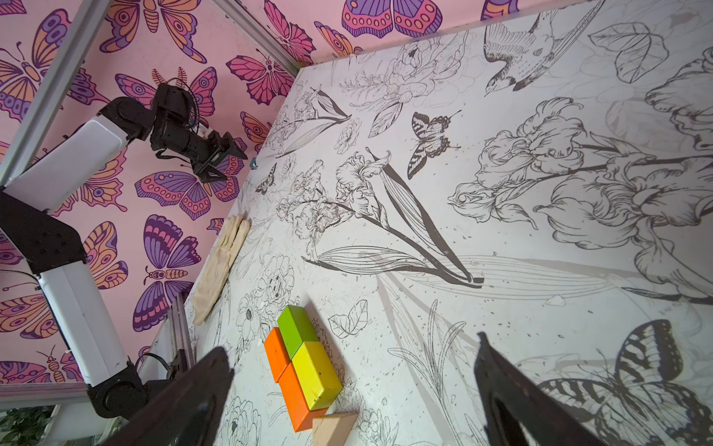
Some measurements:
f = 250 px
To line up with the yellow brick located at column 320, row 384, does the gripper go right or left? Answer: Left
which way from the green block located at column 293, row 321 are the jaws in the image, right or left? Answer: Right
So if the arm pushes the gripper 5.3 inches forward, do the fingertips end up past the yellow brick located at column 320, row 384 or not? True or false? Answer: True
Considering only vertical motion in the image, which direction moves the gripper away from the yellow brick located at column 320, row 384? Answer: Up
